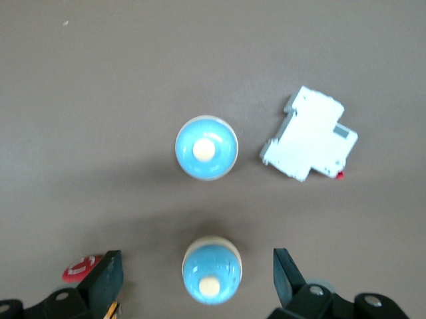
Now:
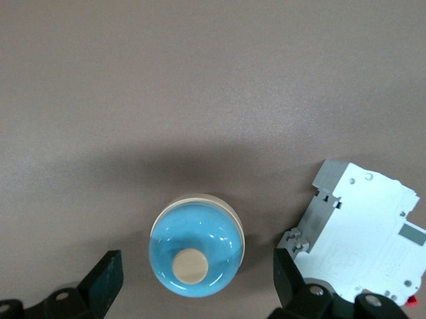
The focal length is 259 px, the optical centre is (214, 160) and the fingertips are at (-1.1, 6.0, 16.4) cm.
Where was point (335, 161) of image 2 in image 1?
[296, 90]
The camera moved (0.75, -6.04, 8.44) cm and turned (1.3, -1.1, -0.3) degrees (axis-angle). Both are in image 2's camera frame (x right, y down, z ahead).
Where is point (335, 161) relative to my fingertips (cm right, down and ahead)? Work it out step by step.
Same point in image 1: (296, 90)
Lens distortion: small
With the camera's turn undone = (296, 90) rotated by (-1.3, 1.1, 0.3) degrees = (301, 96)
Disparity in y = 96 - 161 = -65 px
Pixels from centre = 96 - 160 = -64 px
Depth = (focal length * move down - pixels from centre * move ahead) / disparity = (259 * (-6.04) - (-64) * 8.44) / (-65) = (-1564.36 - (-540.16)) / (-65) = -1024.2 / (-65) = 15.8 cm
Right of the camera = (x - centre x) * depth / focal length = (335 - 214) * 15.8 / 259 = 7.4 cm
Down from the camera = (y - centre y) * depth / focal length = (161 - 160) * 15.8 / 259 = 0.1 cm
From the fingertips = (right, down, depth) - fingertips = (7.4, 0.1, 15.8) - (-1.1, 6.0, 16.4) = (8.5, -5.9, -0.6) cm
Is that point where the fingertips would close? no
